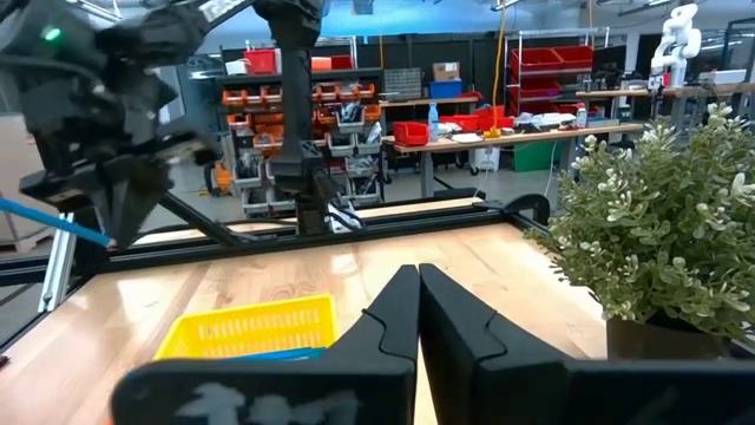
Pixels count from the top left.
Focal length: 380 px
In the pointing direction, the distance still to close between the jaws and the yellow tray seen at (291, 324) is 22.5 cm.
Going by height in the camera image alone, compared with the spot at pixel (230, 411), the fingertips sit higher.
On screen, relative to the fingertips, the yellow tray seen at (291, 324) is lower.
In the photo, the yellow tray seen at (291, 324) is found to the left of the gripper.
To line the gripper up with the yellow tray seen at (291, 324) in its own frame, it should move 10.0 cm left and 18.3 cm down.
